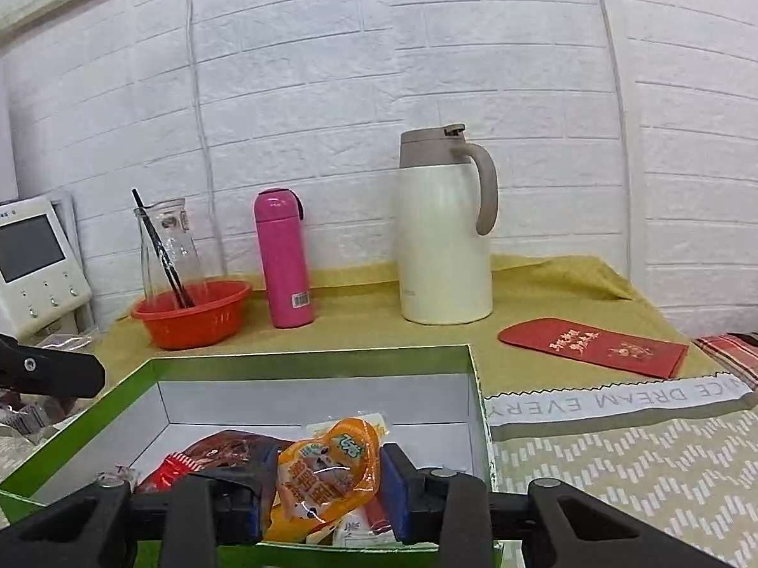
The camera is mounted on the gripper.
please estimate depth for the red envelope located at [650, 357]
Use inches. about 16.4 inches
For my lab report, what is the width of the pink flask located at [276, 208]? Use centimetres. about 6.1 centimetres
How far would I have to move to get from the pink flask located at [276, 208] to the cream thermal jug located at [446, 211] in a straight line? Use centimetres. about 23.3 centimetres
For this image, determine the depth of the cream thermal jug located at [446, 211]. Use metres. about 0.576 metres
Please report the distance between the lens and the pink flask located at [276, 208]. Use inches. about 25.4 inches
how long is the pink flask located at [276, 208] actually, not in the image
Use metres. about 0.201 metres
